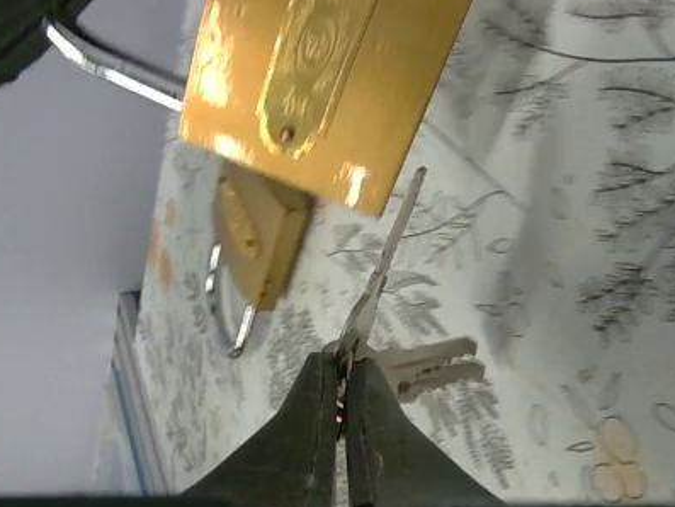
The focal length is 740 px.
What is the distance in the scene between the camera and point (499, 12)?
174 millimetres

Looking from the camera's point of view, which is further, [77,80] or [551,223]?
[77,80]

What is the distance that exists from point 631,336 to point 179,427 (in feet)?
1.139

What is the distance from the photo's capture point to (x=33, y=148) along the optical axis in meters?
0.479

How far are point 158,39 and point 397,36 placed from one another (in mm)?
337

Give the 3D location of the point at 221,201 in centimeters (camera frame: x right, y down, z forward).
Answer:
(-4.6, -2.1, 29.8)

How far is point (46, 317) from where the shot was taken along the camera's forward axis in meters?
0.572

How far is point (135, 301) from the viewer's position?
57.9 centimetres

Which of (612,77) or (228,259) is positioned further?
(228,259)

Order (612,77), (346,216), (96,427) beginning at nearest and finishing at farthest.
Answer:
(612,77) < (346,216) < (96,427)

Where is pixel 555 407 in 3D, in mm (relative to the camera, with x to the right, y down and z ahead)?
(48, 34, 159)

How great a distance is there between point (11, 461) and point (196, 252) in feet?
1.286

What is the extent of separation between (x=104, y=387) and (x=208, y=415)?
29.4 cm

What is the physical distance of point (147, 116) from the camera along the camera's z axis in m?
0.492

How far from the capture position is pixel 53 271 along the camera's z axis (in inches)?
21.60

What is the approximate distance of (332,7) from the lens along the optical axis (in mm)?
146

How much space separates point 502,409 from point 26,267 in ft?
1.483

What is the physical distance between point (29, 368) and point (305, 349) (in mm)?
408

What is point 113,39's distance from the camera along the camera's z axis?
1.454ft

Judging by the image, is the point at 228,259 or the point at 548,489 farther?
the point at 228,259

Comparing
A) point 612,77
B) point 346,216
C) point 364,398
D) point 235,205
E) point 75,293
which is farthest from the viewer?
point 75,293

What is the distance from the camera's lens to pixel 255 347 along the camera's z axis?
0.319 metres

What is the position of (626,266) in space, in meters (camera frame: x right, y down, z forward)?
(0.056, 0.003, 0.141)
